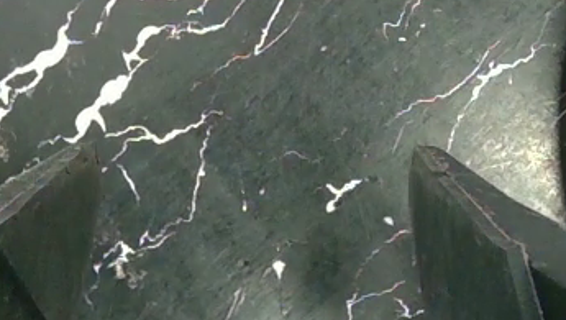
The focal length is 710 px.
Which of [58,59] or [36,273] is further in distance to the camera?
[58,59]

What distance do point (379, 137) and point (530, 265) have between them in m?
0.17

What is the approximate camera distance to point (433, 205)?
0.12m

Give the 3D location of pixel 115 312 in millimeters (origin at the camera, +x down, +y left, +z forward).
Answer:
(57, 63, 276)

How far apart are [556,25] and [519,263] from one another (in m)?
0.18

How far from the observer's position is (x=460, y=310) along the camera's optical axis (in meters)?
0.11

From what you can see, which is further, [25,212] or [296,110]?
[296,110]

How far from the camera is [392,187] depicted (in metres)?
0.26

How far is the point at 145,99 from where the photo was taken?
28.3 centimetres

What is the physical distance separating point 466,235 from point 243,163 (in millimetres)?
171

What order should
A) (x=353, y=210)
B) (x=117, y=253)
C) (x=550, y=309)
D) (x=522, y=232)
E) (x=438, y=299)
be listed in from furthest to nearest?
1. (x=117, y=253)
2. (x=353, y=210)
3. (x=438, y=299)
4. (x=522, y=232)
5. (x=550, y=309)

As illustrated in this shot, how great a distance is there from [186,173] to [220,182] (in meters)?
0.01

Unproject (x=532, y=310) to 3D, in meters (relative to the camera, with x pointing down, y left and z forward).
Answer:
(0.016, -0.027, 0.079)

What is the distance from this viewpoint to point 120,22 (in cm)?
29.0

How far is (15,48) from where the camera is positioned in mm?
301

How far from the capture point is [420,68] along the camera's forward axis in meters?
0.26

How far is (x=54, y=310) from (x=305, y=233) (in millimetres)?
144

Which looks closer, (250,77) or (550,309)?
(550,309)

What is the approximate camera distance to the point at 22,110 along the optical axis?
29.6 centimetres

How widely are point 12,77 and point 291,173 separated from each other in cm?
12.9

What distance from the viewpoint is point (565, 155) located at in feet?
0.80

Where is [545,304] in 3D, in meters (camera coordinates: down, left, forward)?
(0.015, -0.027, 0.076)

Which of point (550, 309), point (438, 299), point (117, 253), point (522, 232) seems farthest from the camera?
point (117, 253)
